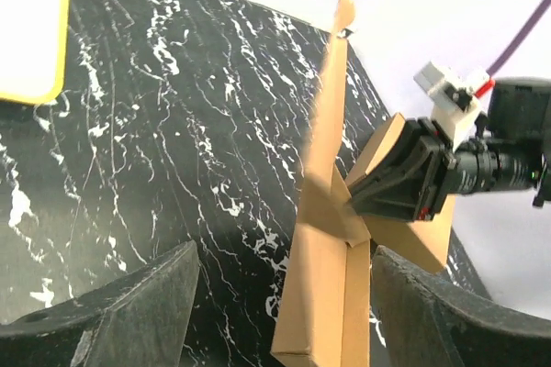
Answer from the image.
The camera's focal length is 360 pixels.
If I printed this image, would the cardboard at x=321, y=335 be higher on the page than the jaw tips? no
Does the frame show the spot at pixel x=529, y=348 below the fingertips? yes
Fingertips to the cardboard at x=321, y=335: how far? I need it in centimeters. 21.6 cm
